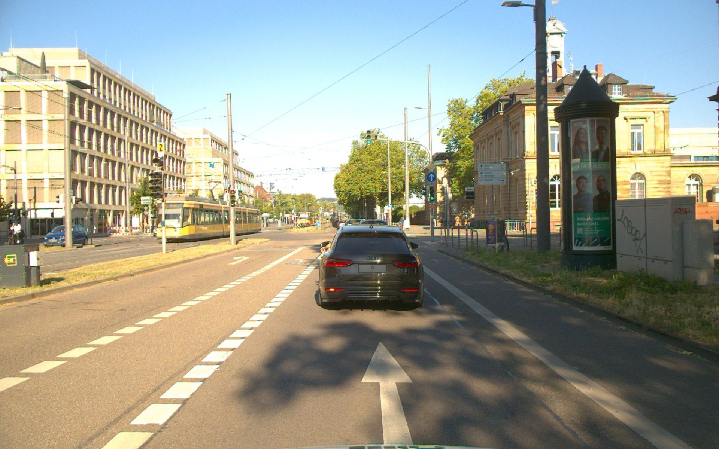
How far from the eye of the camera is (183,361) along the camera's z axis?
649cm

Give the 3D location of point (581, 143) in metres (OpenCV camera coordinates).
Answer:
(5.81, -1.99, 16.31)

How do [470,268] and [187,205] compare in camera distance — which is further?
[187,205]

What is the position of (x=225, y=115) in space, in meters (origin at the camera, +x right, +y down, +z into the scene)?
(-8.35, -5.98, 36.01)

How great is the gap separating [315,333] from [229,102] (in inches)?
1186

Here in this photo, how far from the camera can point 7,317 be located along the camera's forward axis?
9380 millimetres

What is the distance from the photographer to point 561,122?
16.9 m

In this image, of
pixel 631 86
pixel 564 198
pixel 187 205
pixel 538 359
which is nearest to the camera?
pixel 538 359

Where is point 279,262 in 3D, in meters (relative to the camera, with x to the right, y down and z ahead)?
(-3.03, 1.38, 21.29)

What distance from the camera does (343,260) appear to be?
32.0 ft

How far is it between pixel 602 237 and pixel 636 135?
38.6m

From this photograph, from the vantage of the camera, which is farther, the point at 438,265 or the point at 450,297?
the point at 438,265

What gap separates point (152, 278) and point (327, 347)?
31.7 feet

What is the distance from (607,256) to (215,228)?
41.4 meters

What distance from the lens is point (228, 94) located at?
36.0 metres

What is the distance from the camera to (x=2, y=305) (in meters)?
10.5

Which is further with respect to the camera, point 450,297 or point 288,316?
point 450,297

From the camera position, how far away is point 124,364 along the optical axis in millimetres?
6425

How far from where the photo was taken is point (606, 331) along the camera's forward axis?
8354 mm

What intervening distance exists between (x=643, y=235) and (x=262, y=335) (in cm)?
917

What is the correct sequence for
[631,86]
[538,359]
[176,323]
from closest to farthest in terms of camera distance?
[538,359], [176,323], [631,86]

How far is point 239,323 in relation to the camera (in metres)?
8.83

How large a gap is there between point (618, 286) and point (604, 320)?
2.63 metres
